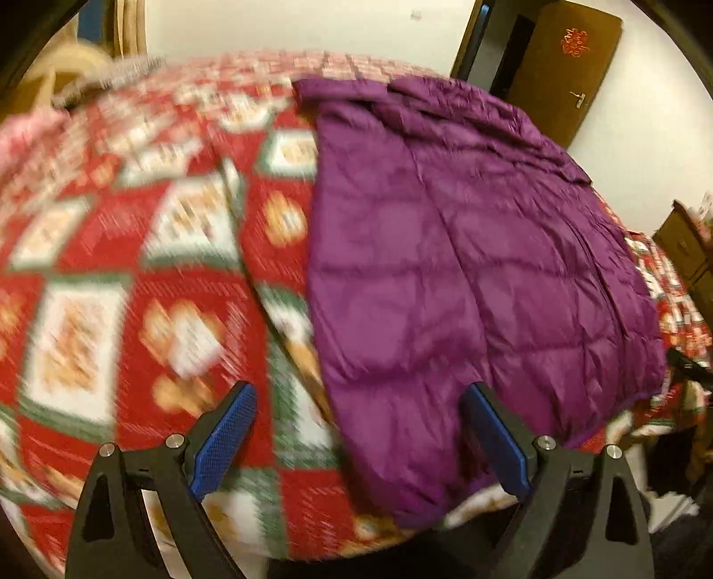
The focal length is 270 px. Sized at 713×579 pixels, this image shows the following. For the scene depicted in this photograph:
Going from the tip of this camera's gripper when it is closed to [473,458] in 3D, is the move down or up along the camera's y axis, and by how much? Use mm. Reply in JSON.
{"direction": "down", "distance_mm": 29}

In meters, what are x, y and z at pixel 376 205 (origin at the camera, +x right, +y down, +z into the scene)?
(0.010, -0.060, 0.157)

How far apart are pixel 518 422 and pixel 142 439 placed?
0.478ft

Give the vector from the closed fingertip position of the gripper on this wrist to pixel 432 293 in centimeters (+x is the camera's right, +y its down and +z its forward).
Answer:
(3.6, -4.1, 0.0)

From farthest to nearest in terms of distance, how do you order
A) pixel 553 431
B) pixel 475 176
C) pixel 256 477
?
1. pixel 475 176
2. pixel 553 431
3. pixel 256 477

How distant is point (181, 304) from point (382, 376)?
101mm

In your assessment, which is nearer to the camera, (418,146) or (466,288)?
(466,288)

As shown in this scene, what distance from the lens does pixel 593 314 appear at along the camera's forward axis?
14.5 centimetres

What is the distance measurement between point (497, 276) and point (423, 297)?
53 millimetres

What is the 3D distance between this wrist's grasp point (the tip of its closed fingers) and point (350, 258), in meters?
0.06

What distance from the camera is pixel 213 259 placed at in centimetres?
13.1

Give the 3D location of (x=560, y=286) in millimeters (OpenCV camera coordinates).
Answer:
(137, -14, 149)

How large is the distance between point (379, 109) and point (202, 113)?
0.769ft

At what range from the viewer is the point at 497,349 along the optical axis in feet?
0.40

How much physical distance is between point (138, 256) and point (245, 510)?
0.15 meters

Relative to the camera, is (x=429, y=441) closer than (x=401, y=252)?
Yes

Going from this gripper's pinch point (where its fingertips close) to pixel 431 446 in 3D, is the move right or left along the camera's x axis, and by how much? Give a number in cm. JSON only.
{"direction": "right", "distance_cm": 2.8}

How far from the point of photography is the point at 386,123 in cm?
22.8

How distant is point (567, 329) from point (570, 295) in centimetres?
3.0

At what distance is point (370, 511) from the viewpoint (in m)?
0.09

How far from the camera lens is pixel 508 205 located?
0.602 ft

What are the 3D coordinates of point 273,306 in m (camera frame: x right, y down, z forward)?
(-0.039, 0.000, 0.121)

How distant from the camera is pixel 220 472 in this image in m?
0.07

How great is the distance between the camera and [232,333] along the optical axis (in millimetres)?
113

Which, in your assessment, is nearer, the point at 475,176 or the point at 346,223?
the point at 346,223

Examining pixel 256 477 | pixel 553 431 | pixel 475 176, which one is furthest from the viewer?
pixel 475 176

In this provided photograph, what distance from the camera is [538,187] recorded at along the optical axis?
22.3 cm
